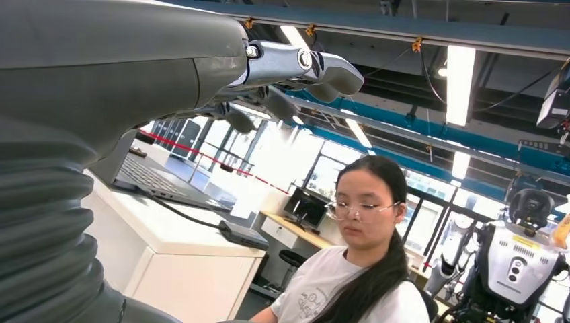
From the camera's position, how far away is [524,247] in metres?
1.368

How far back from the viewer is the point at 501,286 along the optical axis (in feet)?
4.508

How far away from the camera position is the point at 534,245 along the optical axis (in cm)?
135.5

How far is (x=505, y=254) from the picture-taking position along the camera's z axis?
139.2 centimetres

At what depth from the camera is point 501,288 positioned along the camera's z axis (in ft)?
4.509
